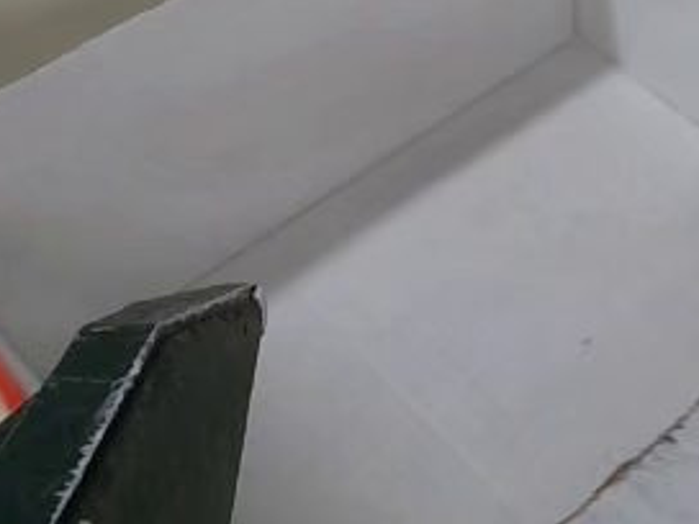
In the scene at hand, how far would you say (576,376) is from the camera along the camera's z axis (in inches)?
9.65

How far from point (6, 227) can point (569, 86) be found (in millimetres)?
163

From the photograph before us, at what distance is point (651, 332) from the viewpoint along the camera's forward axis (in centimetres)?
24.9

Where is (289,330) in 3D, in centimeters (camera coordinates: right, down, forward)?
(-1.5, 1.8, 27.0)

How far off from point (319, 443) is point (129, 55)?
99 millimetres

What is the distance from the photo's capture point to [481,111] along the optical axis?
308 mm

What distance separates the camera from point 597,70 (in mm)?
307

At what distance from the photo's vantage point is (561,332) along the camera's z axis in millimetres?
254

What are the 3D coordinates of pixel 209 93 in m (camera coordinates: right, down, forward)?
(-0.033, -0.040, 0.253)

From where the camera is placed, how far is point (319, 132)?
0.281 m

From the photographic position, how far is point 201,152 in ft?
0.863

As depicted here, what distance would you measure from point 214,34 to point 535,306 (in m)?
0.103

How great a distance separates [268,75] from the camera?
26.0 cm

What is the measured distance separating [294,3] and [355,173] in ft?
0.203

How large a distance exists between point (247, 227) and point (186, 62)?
5.6 centimetres

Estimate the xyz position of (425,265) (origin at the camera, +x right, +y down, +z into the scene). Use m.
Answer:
(0.021, 0.001, 0.275)

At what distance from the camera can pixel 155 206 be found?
0.869ft

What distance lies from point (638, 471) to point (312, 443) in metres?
0.127
